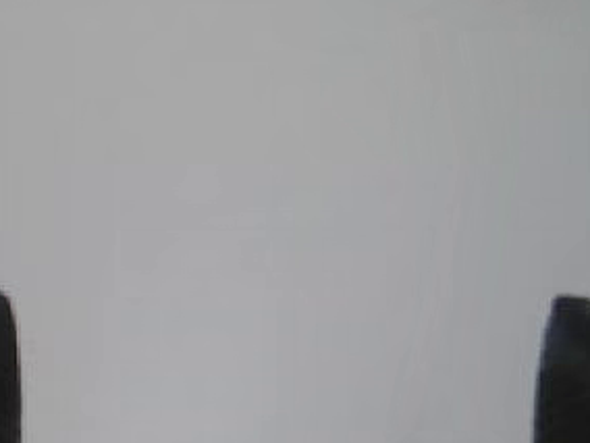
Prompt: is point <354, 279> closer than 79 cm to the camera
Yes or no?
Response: Yes

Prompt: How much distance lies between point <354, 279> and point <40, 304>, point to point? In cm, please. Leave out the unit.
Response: 12

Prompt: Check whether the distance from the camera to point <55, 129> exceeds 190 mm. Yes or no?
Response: Yes

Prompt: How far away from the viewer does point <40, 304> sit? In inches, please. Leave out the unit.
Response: 15

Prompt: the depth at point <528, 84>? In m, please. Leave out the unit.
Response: 0.44

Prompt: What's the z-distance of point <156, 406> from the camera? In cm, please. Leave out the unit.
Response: 36

